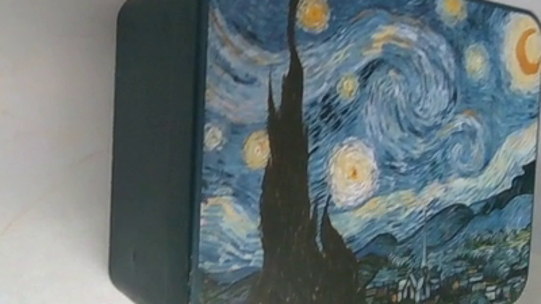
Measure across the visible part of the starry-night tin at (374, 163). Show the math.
True span ≈ 18.1 cm
Endpoints: (114, 154), (534, 169)
Apparent span = √((534 − 114)² + (169 − 154)²) = 420 px
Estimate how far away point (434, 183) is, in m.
0.198
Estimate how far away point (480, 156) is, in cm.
21.1
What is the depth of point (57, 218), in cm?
20.5
